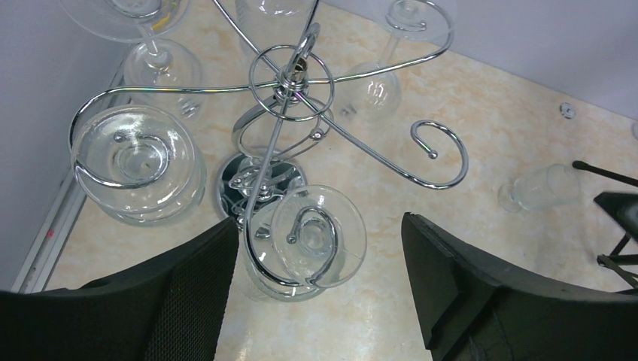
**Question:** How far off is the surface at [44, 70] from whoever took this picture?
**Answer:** Roughly 0.400 m

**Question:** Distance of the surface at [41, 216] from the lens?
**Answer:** Roughly 0.432 m

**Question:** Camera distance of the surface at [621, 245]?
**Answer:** Roughly 0.600 m

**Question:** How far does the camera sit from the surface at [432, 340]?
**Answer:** Roughly 0.112 m

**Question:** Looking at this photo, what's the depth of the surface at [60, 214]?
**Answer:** Roughly 0.440 m

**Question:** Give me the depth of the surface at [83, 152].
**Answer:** Roughly 0.157 m

